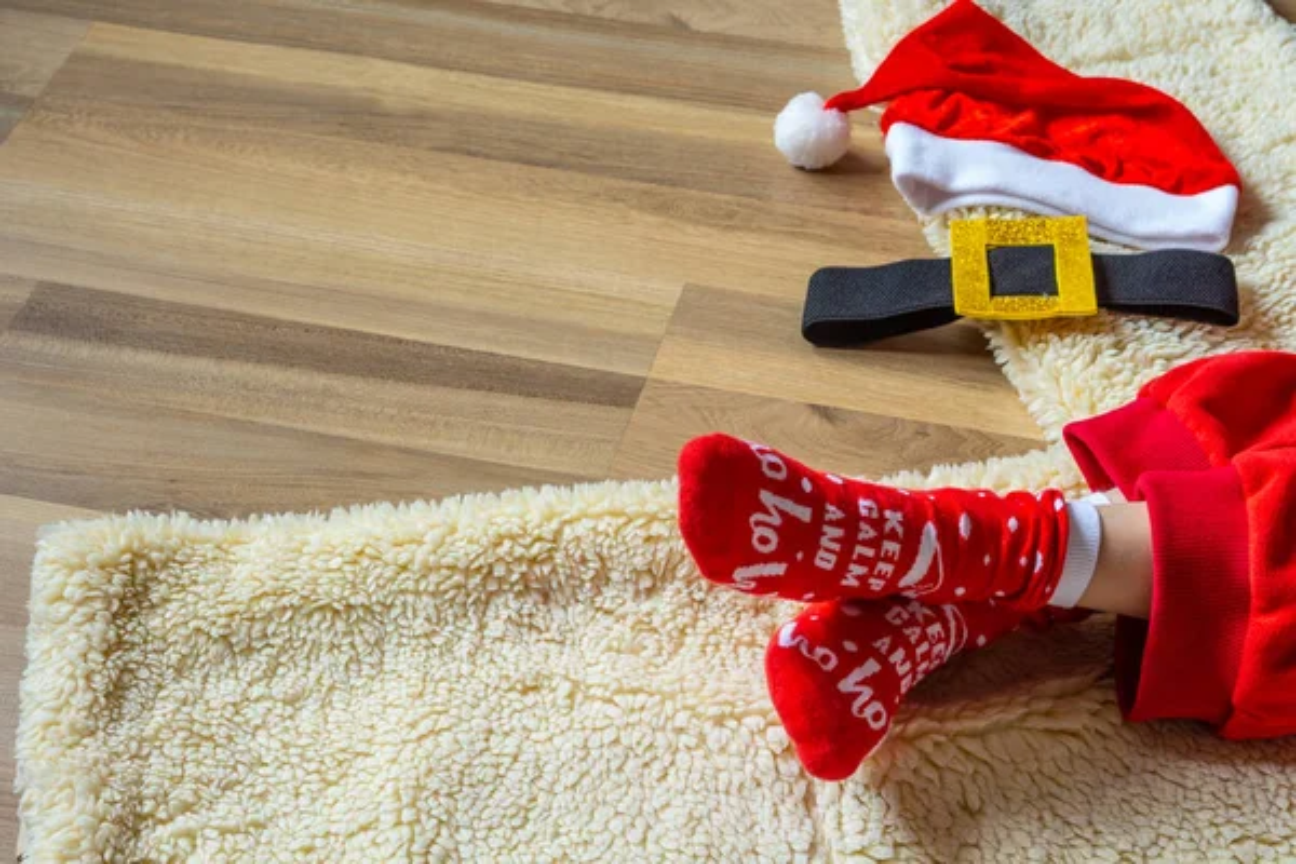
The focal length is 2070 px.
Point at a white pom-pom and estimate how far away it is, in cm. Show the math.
Location: (811, 132)
Opposite edges: (778, 115), (845, 150)
Apparent size = sqrt((845 - 778)^2 + (150 - 115)^2) = 76 px
Actual size: about 5.0 cm
Distance = focal length * actual size / apparent size = 2070 * 5.0 / 76 = 136.2 cm
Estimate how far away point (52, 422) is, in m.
1.258
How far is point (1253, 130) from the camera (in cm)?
138.8
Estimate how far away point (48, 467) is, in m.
1.236
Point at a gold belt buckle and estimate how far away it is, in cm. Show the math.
Location: (1022, 236)
Opposite edges: (951, 264), (1091, 271)
Apparent size = sqrt((1091 - 951)^2 + (271 - 264)^2) = 140 px
Actual size: about 8.7 cm
Distance = focal length * actual size / apparent size = 2070 * 8.7 / 140 = 128.6 cm
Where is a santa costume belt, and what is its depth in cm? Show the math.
Location: (1014, 281)
Opposite edges: (806, 294), (1234, 273)
Apparent size = sqrt((1234 - 806)^2 + (294 - 273)^2) = 429 px
Actual size: about 26.6 cm
Distance = focal length * actual size / apparent size = 2070 * 26.6 / 429 = 128.3 cm
